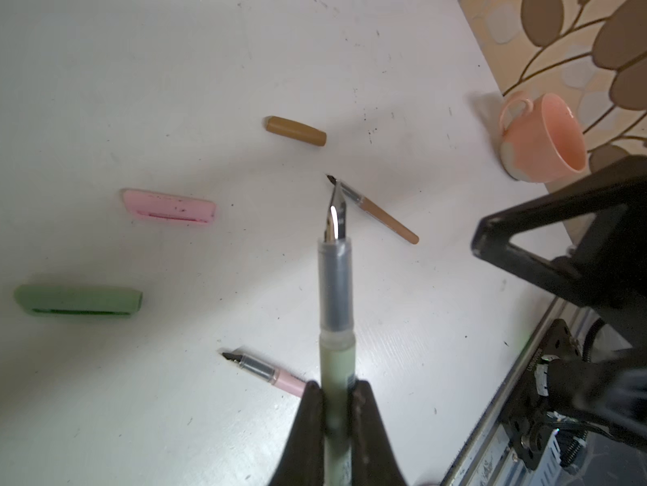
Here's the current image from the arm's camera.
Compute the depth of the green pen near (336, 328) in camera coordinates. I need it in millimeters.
80 millimeters
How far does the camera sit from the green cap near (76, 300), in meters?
0.170 meters
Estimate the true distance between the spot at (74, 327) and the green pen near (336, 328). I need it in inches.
7.2 inches
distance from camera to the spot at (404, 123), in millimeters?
337 millimeters
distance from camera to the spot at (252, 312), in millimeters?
217 millimeters
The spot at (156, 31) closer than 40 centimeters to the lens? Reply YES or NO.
YES
